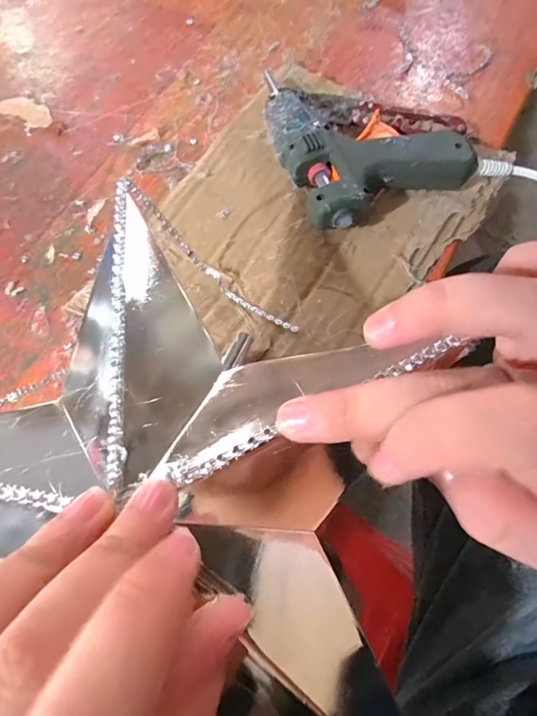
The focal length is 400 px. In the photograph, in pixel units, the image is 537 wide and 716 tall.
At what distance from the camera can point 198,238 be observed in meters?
0.262

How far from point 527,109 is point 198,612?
154.3 cm

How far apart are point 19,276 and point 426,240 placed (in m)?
0.269

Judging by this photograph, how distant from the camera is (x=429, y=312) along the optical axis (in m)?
0.112

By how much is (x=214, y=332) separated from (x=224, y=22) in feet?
0.928

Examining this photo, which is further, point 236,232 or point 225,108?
point 225,108

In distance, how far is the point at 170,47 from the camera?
33.0cm

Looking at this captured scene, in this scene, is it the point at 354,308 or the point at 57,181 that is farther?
the point at 57,181

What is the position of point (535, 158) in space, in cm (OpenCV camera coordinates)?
(80.3, -59.8, 119.9)

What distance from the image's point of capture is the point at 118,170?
0.952 feet

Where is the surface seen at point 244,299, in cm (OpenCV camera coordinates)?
(-1.5, -3.6, 24.8)

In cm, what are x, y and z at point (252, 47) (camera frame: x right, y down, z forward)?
(-1.3, -25.1, 32.3)

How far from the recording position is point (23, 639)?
3.05 inches

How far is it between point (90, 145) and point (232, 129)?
10.8cm

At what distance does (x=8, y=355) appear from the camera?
251 mm

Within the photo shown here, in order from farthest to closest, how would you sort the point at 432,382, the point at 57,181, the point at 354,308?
the point at 57,181 → the point at 354,308 → the point at 432,382

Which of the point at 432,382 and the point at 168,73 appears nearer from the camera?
the point at 432,382

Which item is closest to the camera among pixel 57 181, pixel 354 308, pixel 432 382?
pixel 432 382

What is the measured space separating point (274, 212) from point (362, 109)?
105 mm

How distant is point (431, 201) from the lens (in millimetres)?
265

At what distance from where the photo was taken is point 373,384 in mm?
117

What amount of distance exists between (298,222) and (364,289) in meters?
0.063

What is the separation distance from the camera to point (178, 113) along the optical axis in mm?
306
